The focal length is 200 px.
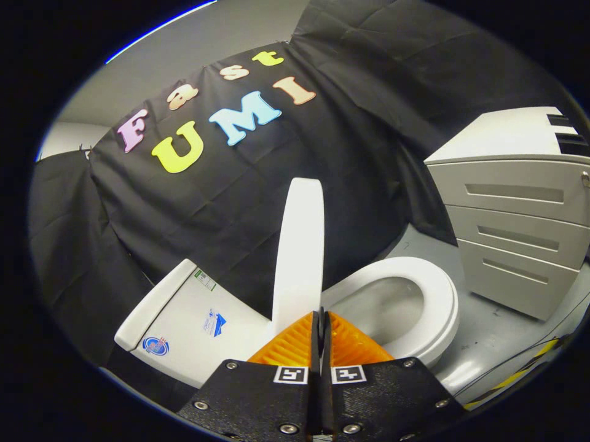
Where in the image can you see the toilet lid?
(298, 245)

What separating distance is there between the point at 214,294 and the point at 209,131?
1.059 m

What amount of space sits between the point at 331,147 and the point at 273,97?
0.556 m

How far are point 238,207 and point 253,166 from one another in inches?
10.33

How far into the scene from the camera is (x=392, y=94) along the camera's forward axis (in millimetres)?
766

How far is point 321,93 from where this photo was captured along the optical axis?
107.0 cm

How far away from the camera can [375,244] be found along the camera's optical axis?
3.720 feet

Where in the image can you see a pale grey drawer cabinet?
[515,209]

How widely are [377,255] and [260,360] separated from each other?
119.2cm

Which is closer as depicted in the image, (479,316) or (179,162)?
(479,316)

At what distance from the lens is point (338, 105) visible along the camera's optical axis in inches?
41.80

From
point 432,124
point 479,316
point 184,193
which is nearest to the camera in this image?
point 479,316

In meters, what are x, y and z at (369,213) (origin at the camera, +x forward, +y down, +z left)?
(1.129, -0.055, -0.438)

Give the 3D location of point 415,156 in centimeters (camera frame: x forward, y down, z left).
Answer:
(94.4, -43.3, -66.4)

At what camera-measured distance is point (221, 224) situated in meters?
1.037

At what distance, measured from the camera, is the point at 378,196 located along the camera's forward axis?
1.144 m

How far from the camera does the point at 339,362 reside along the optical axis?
7.1cm

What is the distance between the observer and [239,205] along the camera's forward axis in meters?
1.045

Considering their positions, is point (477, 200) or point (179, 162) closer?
point (477, 200)
